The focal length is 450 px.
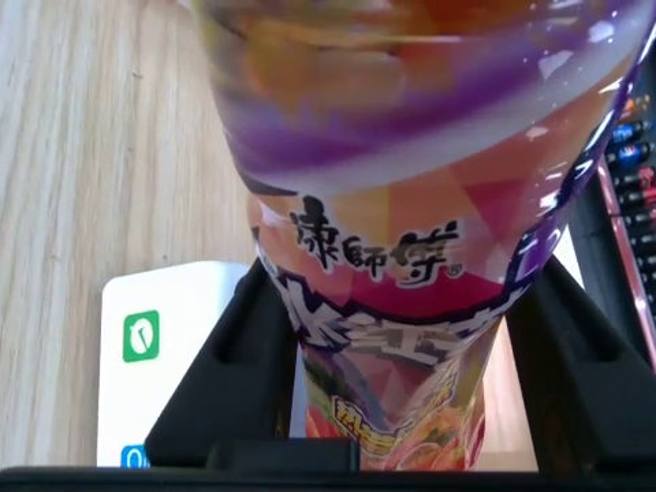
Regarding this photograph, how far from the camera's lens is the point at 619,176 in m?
2.060

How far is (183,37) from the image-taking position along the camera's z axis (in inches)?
10.67

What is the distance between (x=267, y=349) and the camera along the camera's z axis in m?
0.086

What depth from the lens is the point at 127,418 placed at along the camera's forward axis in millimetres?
164

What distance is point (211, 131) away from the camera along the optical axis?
0.271m

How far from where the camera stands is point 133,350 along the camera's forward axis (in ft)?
0.564

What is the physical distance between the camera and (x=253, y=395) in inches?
3.01

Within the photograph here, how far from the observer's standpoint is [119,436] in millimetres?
161

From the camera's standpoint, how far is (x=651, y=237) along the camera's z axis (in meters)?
1.949
